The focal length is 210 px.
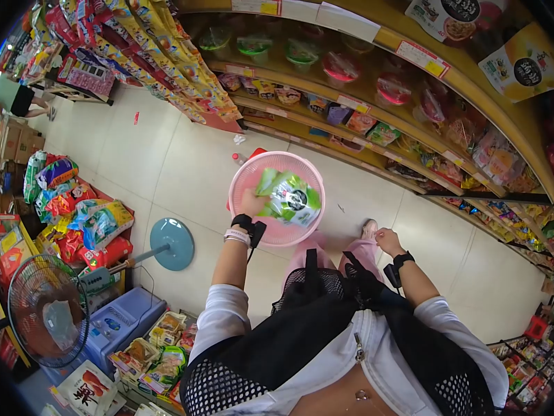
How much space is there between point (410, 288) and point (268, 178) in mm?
448

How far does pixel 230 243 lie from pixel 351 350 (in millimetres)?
340

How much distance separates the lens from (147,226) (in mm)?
1333

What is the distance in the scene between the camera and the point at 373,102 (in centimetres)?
46.4

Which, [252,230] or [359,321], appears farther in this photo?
[252,230]

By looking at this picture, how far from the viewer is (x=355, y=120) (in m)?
0.648

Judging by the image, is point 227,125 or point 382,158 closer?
point 382,158

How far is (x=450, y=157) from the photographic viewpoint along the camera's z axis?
0.473 metres

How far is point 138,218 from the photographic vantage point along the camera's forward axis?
52.02 inches

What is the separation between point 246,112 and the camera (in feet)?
3.514

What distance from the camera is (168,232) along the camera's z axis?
1.361 m

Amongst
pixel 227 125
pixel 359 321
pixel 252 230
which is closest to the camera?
pixel 359 321

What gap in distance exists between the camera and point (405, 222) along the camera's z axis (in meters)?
1.164

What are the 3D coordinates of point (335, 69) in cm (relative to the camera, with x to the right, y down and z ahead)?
(12.6, -30.6, 38.6)

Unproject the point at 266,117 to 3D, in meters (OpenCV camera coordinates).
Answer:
(-0.057, -0.478, 1.056)

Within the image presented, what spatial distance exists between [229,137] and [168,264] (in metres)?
0.940

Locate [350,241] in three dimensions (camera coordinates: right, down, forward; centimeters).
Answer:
(42.8, 19.5, 119.3)

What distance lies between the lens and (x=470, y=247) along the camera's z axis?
1134 millimetres

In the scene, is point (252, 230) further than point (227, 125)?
No

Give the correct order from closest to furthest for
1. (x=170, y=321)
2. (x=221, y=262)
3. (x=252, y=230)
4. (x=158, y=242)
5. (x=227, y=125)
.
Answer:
(x=221, y=262), (x=252, y=230), (x=170, y=321), (x=227, y=125), (x=158, y=242)

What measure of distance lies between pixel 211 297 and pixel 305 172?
0.557m

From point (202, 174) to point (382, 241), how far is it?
3.641ft

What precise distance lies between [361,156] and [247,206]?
0.751m
